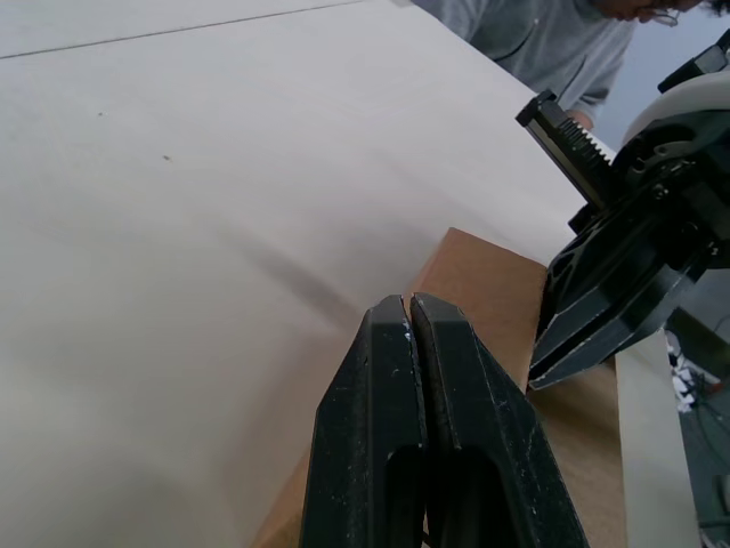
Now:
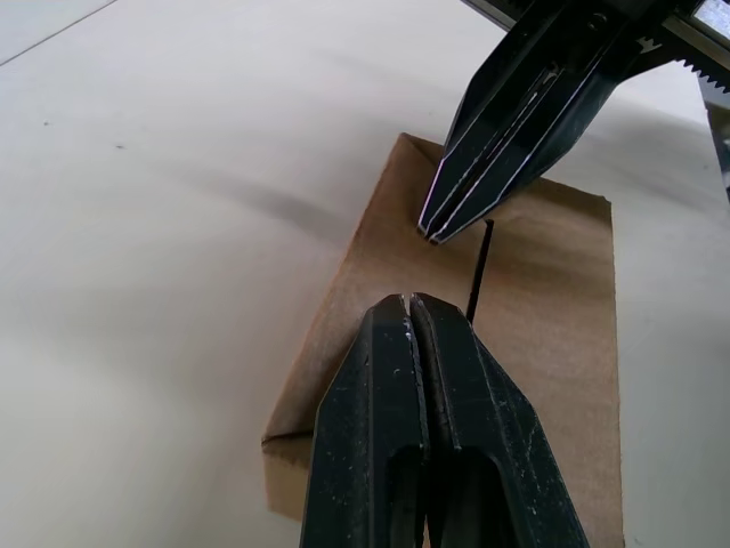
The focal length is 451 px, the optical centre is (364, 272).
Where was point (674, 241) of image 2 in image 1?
[633, 387]
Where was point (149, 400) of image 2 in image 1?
[161, 409]
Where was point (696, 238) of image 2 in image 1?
[650, 388]
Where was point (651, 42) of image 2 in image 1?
moved
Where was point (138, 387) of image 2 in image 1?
[151, 393]
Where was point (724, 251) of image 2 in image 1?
[671, 407]
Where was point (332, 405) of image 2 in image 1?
on the gripper
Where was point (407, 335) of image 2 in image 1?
on the gripper
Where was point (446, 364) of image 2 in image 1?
on the gripper
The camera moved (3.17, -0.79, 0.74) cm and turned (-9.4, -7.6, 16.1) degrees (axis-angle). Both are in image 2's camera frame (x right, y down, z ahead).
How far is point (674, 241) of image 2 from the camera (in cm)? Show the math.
Same point in image 1: (633, 387)
Lens distortion: small
Without the rotation = (633, 387) rotated by (9.4, 7.6, -16.1) degrees = (729, 225)
Disparity in x = 729 - 674 = 55 px
Pixels from centre = 729 - 364 = 365 px
Depth = (focal length × move right - pixels from centre × move ahead) / disparity = (451 × 3.17 - 365 × 0.74) / 55 = (1429.67 - 270.1) / 55 = 1159.57 / 55 = 21.1 cm
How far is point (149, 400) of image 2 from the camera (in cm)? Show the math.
Same point in image 1: (161, 409)
Lens distortion: small
Without the rotation = (161, 409) rotated by (9.4, 7.6, -16.1) degrees = (267, 366)
Disparity in x = 267 - 149 = 118 px
Pixels from centre = 267 - 364 = -97 px
Depth = (focal length × move right - pixels from centre × move ahead) / disparity = (451 × 3.17 - (-97) × 0.74) / 118 = (1429.67 - (-71.78)) / 118 = 1501.45 / 118 = 12.7 cm
